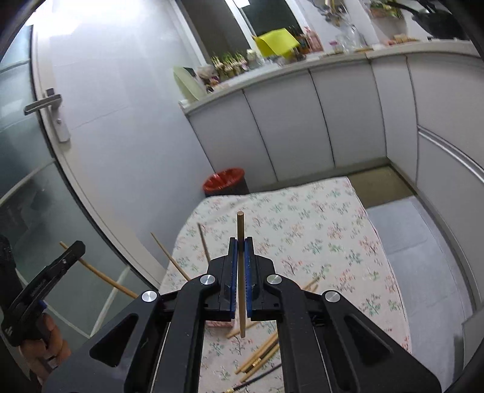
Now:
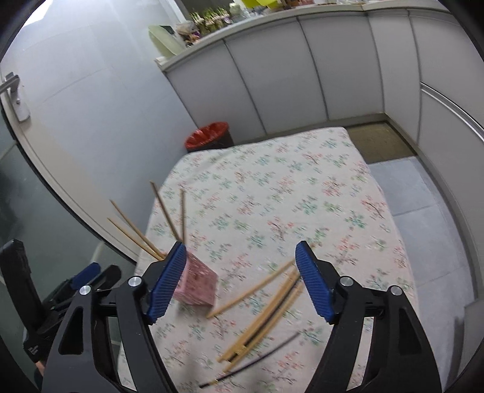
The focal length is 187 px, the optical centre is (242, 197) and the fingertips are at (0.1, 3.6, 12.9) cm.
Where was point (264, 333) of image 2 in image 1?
[277, 348]
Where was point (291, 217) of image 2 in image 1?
[301, 256]
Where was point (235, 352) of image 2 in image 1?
[252, 364]
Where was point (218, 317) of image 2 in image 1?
[237, 336]
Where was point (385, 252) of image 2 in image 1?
[378, 281]
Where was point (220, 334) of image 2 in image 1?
[238, 350]
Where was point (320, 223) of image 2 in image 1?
[325, 261]
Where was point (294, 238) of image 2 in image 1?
[303, 273]
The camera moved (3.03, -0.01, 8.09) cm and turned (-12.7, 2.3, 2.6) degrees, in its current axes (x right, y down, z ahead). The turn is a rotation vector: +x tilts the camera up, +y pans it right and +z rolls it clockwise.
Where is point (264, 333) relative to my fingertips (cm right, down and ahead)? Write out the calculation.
In image 1: (277, 348)
Lens distortion: too large to triangulate
Depth by eye ≈ 23.2 cm
Right of the camera ≈ 3.6 cm
Down from the camera ≈ 21.2 cm
From the fingertips = (right, down, depth) − fingertips = (3.6, 21.2, 23.2) − (0.1, 3.6, 12.9) = (3.5, 17.6, 10.3) cm
Between the fingers? no
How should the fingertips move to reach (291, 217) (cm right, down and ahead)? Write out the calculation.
In image 1: (301, 256)
Lens distortion: small
Corrected for the turn = (301, 256) rotated by (12.7, -2.3, -2.6) degrees = (292, 210)
Parallax in y = 210 − 217 = -7 px, too small to triangulate
Depth by eye ≈ 37.0 cm
Right of the camera ≈ 10.1 cm
Down from the camera ≈ 4.1 cm
From the fingertips = (right, down, depth) − fingertips = (10.1, 4.1, 37.0) − (0.1, 3.6, 12.9) = (10.0, 0.5, 24.1) cm
Between the fingers? no
